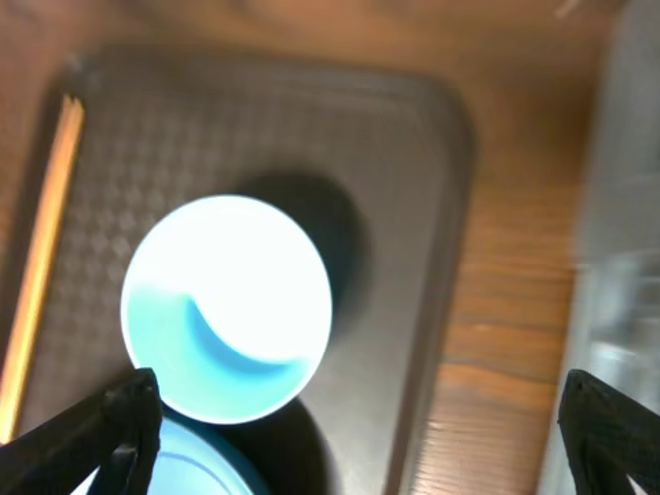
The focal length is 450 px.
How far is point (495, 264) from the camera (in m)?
0.27
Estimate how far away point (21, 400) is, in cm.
30.8
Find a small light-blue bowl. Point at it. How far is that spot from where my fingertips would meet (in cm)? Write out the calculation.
Where the fingertips would meet: pixel (366, 409), depth ≈ 9.5 cm
Small light-blue bowl: pixel (226, 253), depth ≈ 28.8 cm
Forward = object depth − fingertip depth = 28.8 − 9.5 = 19.3 cm
Right of the fingertips ≈ -9.1 cm
Down from the fingertips ≈ -2.9 cm
Straight-line distance = √(forward² + right² + down²) = √(19.3² + (-9.1)² + (-2.9)²) = 21.5 cm
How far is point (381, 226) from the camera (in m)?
0.28
